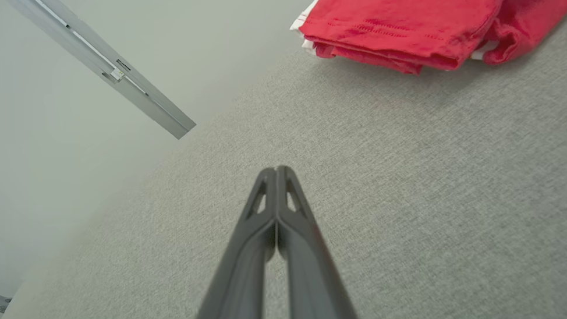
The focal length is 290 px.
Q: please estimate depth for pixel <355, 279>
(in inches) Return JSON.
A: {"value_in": 7}
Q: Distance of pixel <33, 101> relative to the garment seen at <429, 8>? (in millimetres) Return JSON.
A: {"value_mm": 855}
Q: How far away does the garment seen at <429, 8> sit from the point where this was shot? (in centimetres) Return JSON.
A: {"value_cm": 19}
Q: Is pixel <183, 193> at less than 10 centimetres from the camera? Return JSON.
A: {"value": false}
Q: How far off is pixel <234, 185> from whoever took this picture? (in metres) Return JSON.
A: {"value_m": 0.27}
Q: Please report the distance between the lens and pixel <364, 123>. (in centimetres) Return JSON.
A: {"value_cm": 23}
